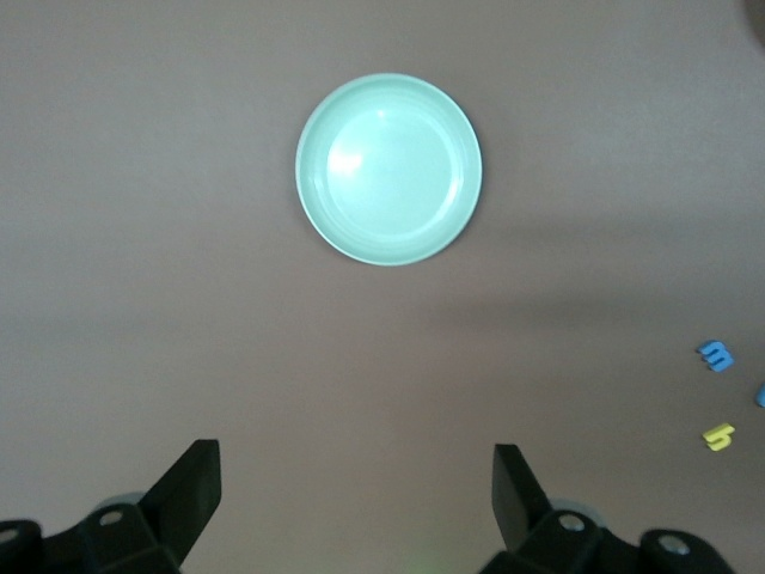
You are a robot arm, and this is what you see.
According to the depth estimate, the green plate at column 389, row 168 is 51.6 cm from the camera.
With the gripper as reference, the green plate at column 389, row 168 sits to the right.
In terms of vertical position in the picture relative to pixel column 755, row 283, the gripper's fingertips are further down.
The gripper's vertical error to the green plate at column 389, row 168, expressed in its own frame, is 16.9 cm up.
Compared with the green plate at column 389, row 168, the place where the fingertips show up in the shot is lower.
